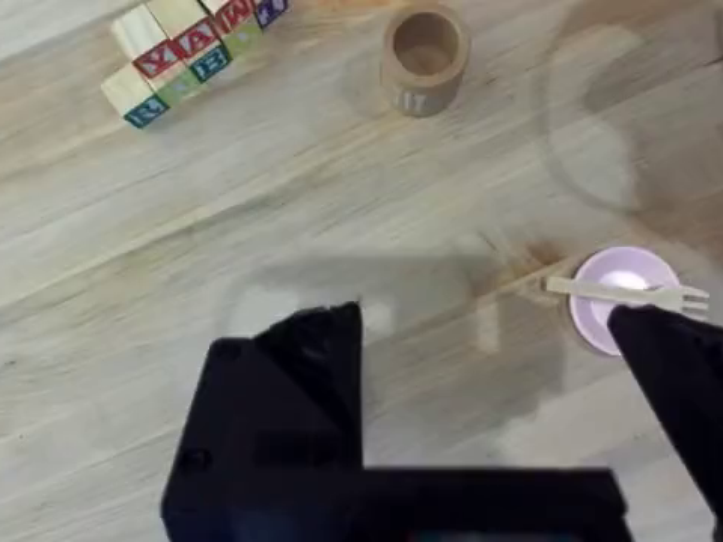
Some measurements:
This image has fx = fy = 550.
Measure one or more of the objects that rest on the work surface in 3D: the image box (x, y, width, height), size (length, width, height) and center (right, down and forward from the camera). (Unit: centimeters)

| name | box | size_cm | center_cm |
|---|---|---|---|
| wooden letter block | [111, 5, 70, 73] | [3.3, 3.0, 6.1] | [-14.8, -15.6, 40.0] |
| wooden letter block | [102, 63, 67, 65] | [3.3, 3.0, 3.1] | [-16.8, -12.9, 41.4] |
| wooden letter block | [148, 62, 54, 45] | [2.9, 1.3, 3.0] | [-13.8, -13.8, 41.4] |
| wooden letter block | [223, 15, 39, 44] | [3.0, 0.9, 2.5] | [-8.9, -17.6, 41.8] |

